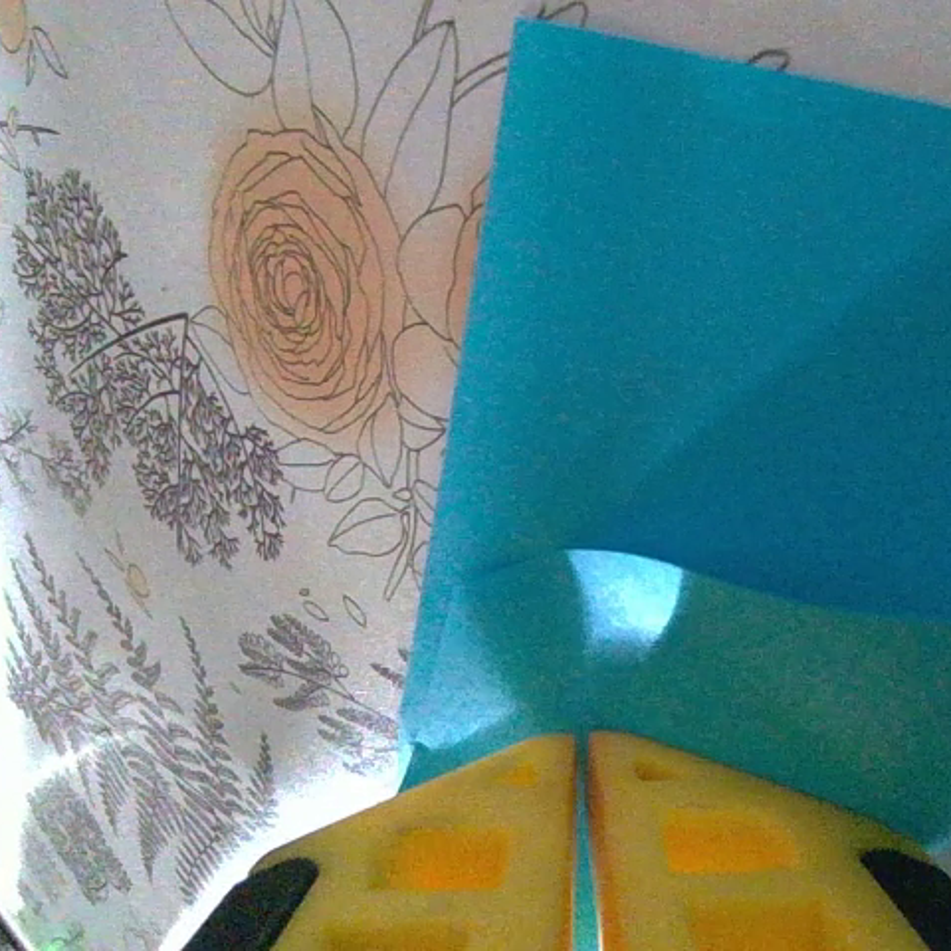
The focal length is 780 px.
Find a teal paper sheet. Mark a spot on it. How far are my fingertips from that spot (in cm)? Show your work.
Where the fingertips would meet: at (588, 769), depth ~ 9.3 cm
Teal paper sheet: at (846, 355), depth ~ 6.0 cm
Forward = object depth - fingertip depth = 6.0 - 9.3 = -3.3 cm
Right of the fingertips ~ 2.0 cm
Down from the fingertips ~ -4.5 cm
Distance = sqrt(forward**2 + right**2 + down**2) = sqrt((-3.3)**2 + 2.0**2 + (-4.5)**2) = 5.9 cm
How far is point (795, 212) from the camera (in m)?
0.06
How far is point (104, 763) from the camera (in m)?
0.21
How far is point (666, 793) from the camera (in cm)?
7.3
